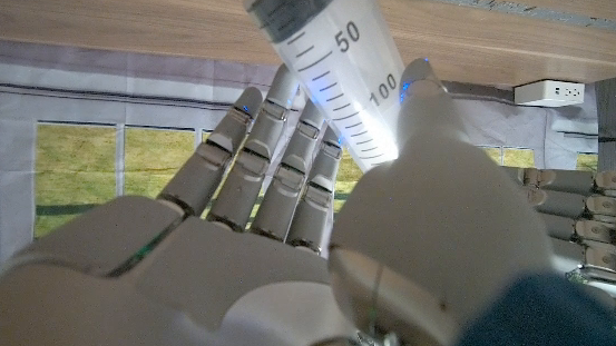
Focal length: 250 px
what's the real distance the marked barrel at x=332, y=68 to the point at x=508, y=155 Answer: approximately 29.7 inches
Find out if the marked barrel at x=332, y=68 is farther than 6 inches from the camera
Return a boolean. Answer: false
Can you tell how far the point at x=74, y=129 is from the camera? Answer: approximately 16.3 inches
